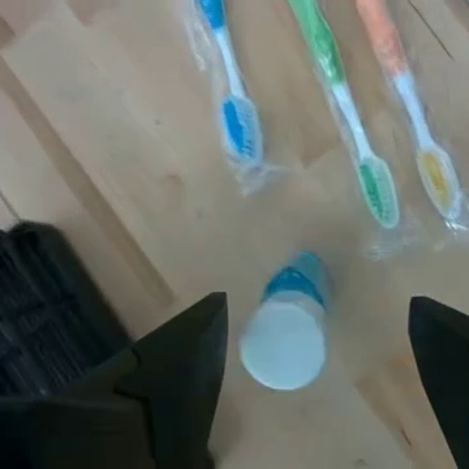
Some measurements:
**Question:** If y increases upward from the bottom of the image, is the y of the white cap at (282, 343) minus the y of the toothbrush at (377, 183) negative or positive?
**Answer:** Negative

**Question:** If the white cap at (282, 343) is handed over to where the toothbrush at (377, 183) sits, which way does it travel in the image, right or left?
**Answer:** Right

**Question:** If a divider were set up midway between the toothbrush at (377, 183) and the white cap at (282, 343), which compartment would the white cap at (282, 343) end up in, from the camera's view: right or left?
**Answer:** Left

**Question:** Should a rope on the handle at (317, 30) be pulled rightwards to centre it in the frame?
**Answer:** No

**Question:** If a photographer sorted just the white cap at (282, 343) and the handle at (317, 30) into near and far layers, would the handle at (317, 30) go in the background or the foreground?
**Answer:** The background

